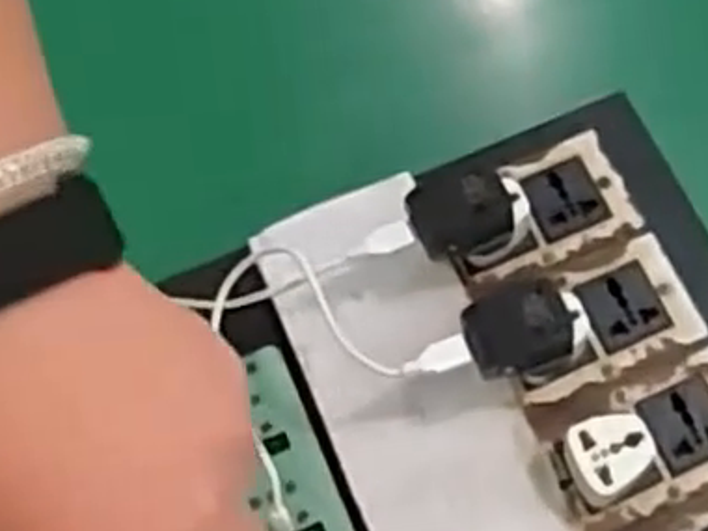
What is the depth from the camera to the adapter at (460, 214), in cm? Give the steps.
Edges: (406, 213), (515, 213)
Real span across the line of sight ≈ 5.5 cm
Span in the image = 515 - 406 = 109 px
Focal length ≈ 1170 px
Depth = focal length * real span / span in the image = 1170 * 5.5 / 109 = 59.0 cm
